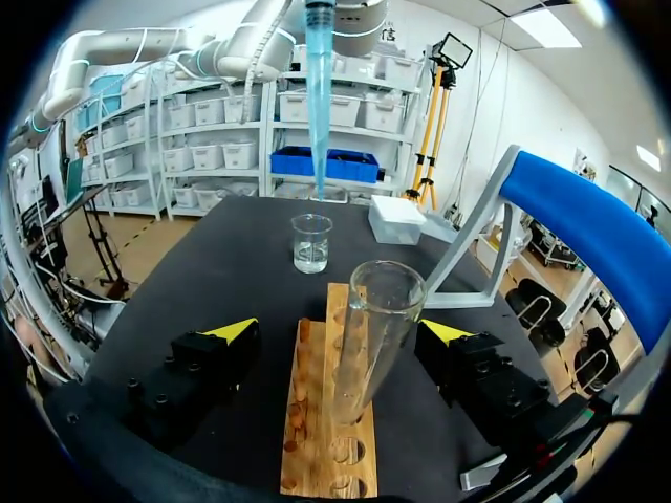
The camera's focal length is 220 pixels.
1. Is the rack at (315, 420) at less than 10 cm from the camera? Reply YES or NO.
NO
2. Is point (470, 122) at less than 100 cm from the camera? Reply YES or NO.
NO
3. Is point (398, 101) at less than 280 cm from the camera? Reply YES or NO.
YES
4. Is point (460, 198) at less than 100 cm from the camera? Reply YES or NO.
NO
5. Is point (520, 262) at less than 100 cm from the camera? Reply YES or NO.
NO
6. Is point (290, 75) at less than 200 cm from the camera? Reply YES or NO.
YES
